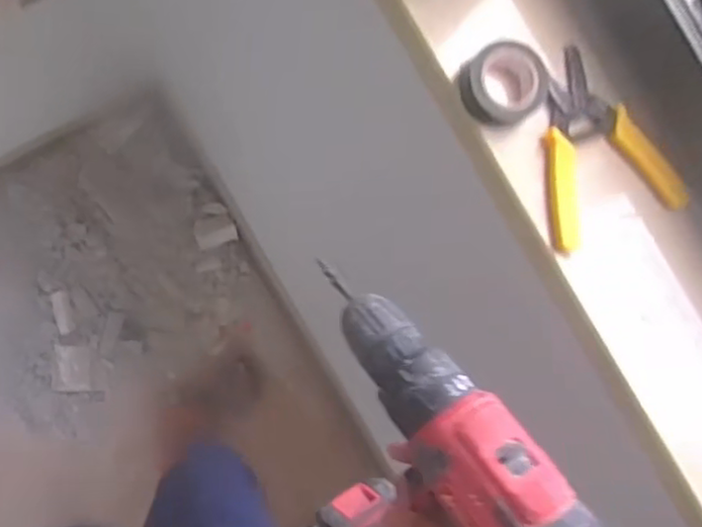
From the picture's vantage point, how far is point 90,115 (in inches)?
50.38

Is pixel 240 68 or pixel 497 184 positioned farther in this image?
pixel 240 68

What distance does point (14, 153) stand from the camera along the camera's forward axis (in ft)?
3.988

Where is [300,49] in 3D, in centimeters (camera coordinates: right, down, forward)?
(-10.5, -38.7, 125.1)

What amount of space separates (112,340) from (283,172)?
482 millimetres

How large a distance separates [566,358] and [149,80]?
1.032 metres

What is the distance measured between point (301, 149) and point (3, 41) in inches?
22.89

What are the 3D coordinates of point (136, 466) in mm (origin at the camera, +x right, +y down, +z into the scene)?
(-430, 407, 1229)

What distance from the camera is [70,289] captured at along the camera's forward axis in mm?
1242

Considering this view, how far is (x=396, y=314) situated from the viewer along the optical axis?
38.0 centimetres

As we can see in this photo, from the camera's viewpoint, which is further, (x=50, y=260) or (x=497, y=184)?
(x=50, y=260)

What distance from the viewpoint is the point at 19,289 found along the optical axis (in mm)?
1205

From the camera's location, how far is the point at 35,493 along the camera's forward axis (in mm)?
1167

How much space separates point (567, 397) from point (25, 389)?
1.018 metres

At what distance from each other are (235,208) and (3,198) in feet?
1.518

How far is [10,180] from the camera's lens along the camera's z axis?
122.0 cm

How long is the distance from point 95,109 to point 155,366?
53.1cm

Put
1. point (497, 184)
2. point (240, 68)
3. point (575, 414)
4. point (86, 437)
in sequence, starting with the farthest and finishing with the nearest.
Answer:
1. point (240, 68)
2. point (86, 437)
3. point (575, 414)
4. point (497, 184)

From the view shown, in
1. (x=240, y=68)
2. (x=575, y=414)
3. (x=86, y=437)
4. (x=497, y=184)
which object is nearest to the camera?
(x=497, y=184)

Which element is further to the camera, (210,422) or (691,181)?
(210,422)

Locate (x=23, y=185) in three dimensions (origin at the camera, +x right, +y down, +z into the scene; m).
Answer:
(-0.653, -0.154, 1.231)

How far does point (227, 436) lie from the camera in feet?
4.190

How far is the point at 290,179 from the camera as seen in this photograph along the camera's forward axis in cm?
132.6
